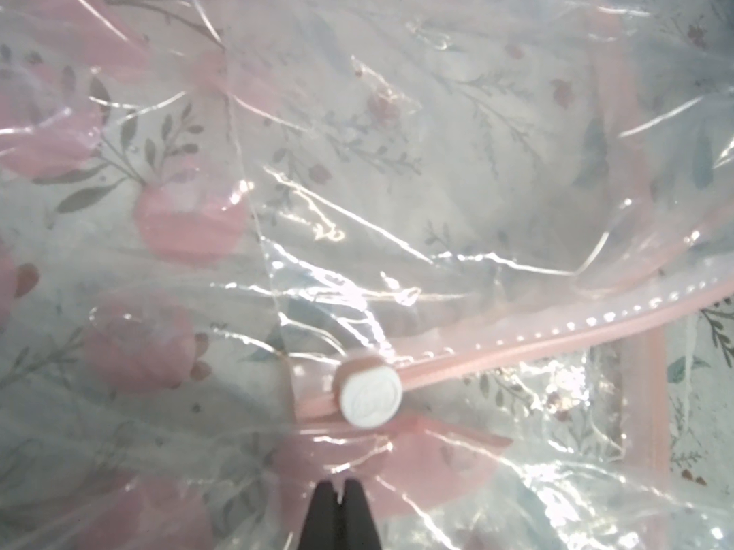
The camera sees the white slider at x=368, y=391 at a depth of 11.2 cm.
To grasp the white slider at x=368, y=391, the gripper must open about 1.7 cm.
